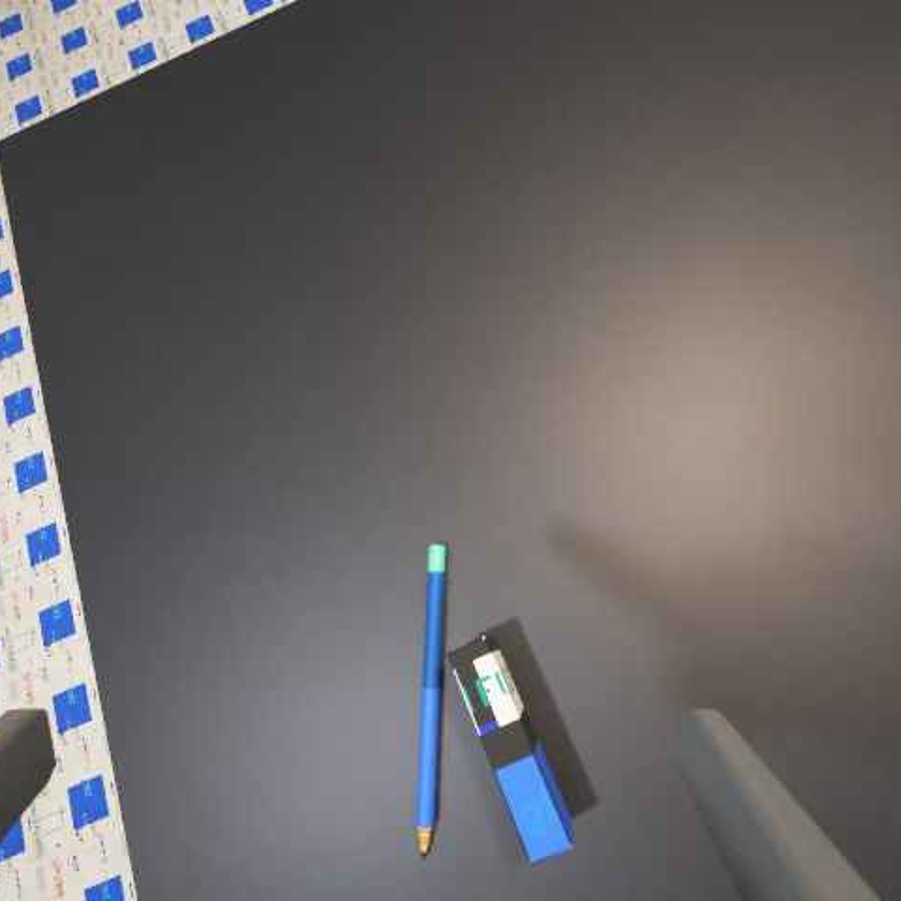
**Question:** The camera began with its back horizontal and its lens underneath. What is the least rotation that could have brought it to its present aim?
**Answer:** 19°

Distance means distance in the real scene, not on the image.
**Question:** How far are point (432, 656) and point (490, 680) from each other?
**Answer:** 3.9 cm

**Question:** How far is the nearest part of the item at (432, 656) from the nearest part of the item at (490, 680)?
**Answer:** 0.8 cm

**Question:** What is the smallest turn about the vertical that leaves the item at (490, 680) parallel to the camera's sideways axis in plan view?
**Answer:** 67°

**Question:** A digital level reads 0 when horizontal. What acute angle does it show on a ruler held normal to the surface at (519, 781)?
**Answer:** 90°

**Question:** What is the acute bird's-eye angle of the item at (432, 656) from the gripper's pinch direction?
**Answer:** 88°

